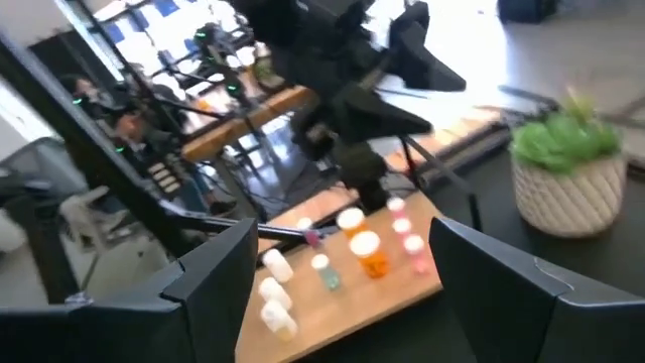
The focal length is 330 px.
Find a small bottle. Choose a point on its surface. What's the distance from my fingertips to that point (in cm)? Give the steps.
Where the fingertips would meet: pixel (352, 235), depth ~ 10.9 cm
Small bottle: pixel (274, 261), depth ~ 56.5 cm
Ahead = object depth - fingertip depth = 56.5 - 10.9 = 45.6 cm
Right of the fingertips ~ -8.9 cm
Down from the fingertips ~ 12.2 cm
Distance = sqrt(ahead**2 + right**2 + down**2) = sqrt(45.6**2 + (-8.9)**2 + 12.2**2) = 48.0 cm
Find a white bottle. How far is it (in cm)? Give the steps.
Location: (272, 291)
Edge pixels: (262, 280), (288, 310)
Span in pixels = sqrt((288 - 262)**2 + (310 - 280)**2) = 40 px
Actual span ~ 6.4 cm
Distance = focal length * actual span / span in pixels = 330 * 6.4 / 40 = 52.8 cm
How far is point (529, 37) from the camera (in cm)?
264.6
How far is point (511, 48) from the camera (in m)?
2.633
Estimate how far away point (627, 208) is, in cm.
48.2
